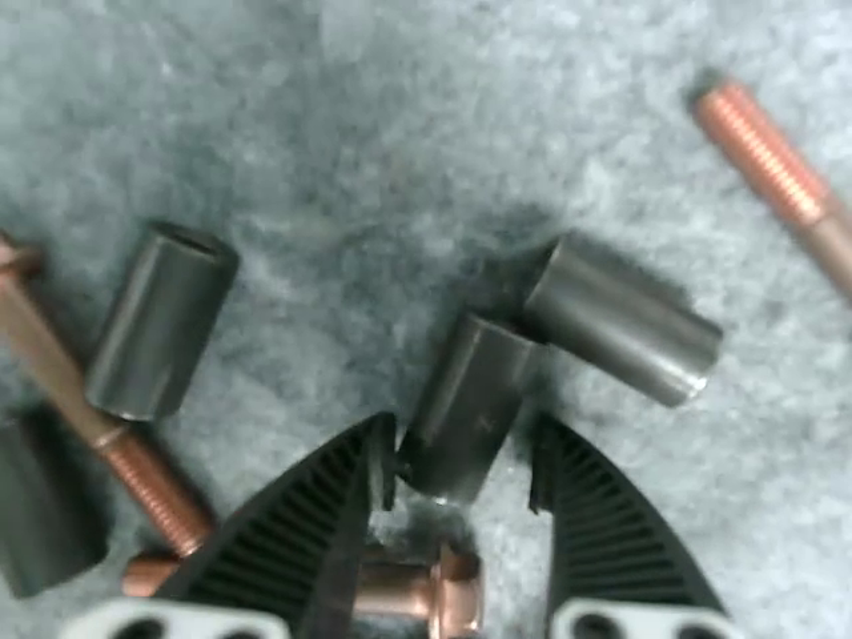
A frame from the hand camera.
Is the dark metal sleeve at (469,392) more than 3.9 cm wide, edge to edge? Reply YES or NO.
NO
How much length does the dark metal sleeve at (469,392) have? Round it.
3 cm.
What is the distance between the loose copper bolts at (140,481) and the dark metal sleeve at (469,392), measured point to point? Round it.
It comes to 7 cm.
